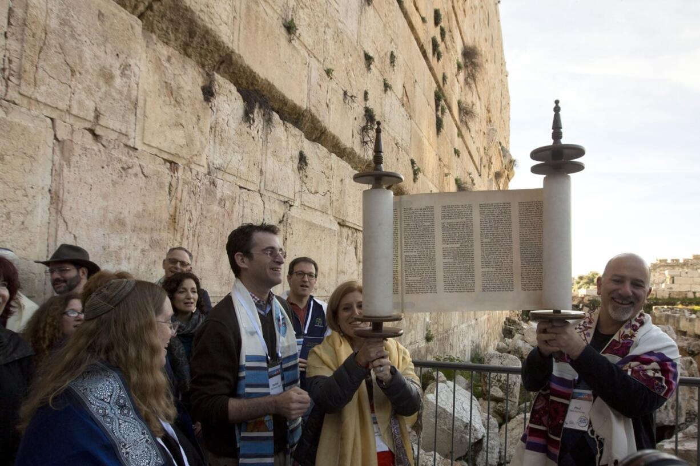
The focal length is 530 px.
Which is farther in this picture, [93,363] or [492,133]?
[492,133]

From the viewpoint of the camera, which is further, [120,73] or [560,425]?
[120,73]

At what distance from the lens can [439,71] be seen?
10680mm

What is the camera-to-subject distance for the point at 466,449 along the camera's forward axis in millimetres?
5328

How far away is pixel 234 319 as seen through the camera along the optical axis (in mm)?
2572

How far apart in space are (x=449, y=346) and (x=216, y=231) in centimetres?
834

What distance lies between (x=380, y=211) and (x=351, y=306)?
2.48 feet

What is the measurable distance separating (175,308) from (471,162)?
13.4 meters

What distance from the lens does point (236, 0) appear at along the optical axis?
403cm

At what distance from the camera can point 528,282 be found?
2.15m

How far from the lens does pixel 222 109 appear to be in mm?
4008

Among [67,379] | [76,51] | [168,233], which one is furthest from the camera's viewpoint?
[168,233]

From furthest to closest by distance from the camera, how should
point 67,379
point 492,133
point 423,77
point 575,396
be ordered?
point 492,133 > point 423,77 > point 575,396 > point 67,379

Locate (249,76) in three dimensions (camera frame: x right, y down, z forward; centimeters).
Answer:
(-81, -126, 426)

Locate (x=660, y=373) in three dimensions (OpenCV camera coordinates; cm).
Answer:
(128, 58, 219)

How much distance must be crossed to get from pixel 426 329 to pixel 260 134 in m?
5.87

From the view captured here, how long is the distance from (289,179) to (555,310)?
10.9 feet

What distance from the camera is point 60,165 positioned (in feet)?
8.81

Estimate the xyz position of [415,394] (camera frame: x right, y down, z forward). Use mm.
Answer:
(305, 754, 2471)

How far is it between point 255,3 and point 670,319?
69.0 ft

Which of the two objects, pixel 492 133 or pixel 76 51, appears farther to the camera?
pixel 492 133

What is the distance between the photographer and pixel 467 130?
46.5 ft

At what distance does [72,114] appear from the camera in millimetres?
2760
